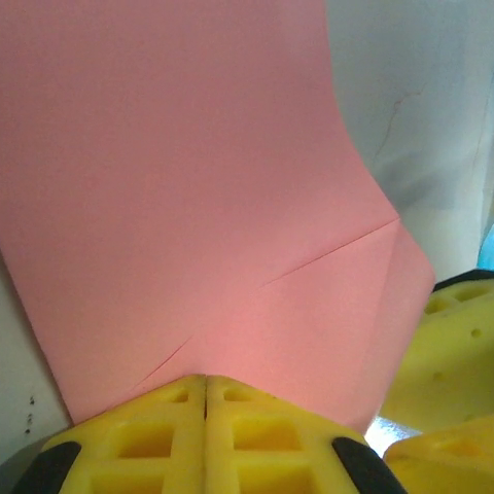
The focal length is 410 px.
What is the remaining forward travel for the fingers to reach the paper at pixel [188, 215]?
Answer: The paper at pixel [188, 215] is 11 millimeters ahead.
